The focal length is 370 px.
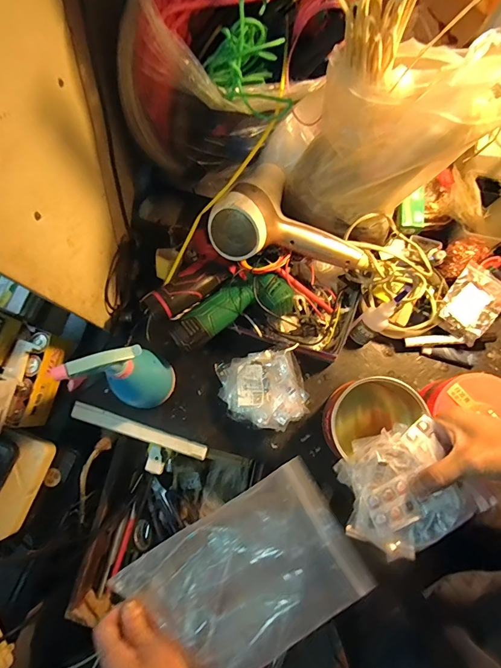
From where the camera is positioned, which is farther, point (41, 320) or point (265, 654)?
point (41, 320)

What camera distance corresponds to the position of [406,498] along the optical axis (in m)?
0.372

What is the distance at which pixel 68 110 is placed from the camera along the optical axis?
0.412 metres

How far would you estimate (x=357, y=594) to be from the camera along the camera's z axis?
38.1 cm

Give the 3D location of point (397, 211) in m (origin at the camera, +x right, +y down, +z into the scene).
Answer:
(0.228, -0.189, 0.580)

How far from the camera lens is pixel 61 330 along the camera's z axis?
0.629 m

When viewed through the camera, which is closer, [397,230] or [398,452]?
[398,452]

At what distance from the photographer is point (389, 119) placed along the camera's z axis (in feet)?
1.292

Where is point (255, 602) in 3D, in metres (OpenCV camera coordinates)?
(0.005, 0.286, 0.399)

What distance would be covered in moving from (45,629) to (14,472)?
1.568 feet

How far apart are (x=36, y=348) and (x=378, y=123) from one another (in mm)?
528

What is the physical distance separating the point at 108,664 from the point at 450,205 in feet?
2.391

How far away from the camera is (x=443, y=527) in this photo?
0.377 meters

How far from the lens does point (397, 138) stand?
1.327ft

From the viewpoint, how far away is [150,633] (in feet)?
1.305

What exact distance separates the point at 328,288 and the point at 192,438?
30.7 cm

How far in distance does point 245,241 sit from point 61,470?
445mm

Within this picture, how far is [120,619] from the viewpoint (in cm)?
40.7

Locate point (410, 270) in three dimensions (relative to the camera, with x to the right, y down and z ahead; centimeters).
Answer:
(23.3, -9.3, 54.4)

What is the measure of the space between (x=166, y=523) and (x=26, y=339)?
15.46 inches
